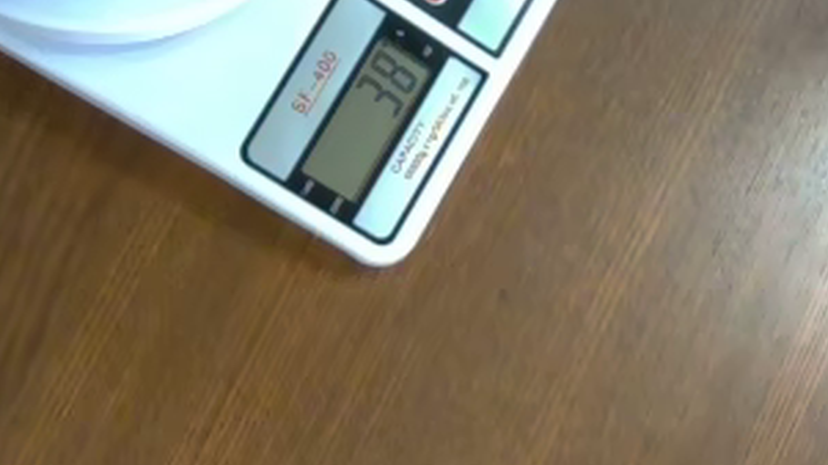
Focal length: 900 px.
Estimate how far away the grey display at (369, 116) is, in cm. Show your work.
Actual span ~ 5.0 cm
Endpoints: (327, 185), (407, 57)
Apparent span = sqrt((407 - 327)**2 + (185 - 57)**2) = 151 px
Distance = focal length * actual span / apparent span = 900 * 5.0 / 151 = 29.8 cm
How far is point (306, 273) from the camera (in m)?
0.300
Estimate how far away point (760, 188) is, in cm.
31.5
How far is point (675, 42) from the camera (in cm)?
31.6
